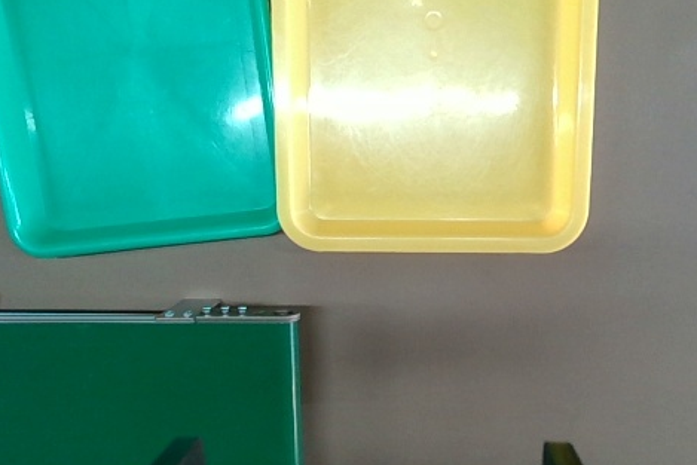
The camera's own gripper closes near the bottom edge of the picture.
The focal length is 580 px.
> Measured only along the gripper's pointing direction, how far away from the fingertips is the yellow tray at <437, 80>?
Around 356 millimeters.
